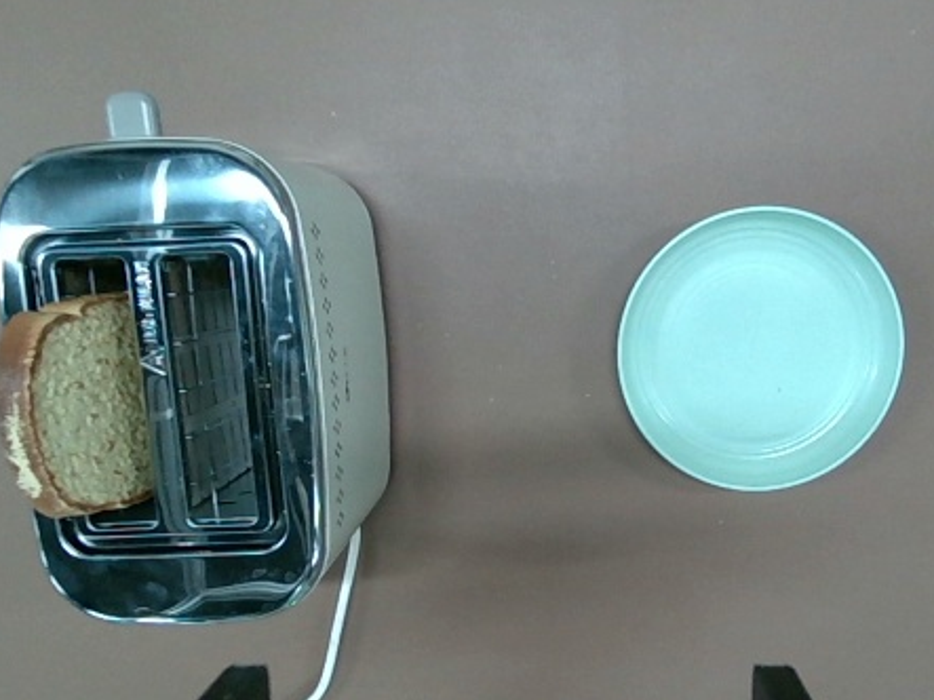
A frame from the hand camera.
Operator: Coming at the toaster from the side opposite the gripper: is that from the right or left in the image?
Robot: left
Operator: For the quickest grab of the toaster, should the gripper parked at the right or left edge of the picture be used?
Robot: left
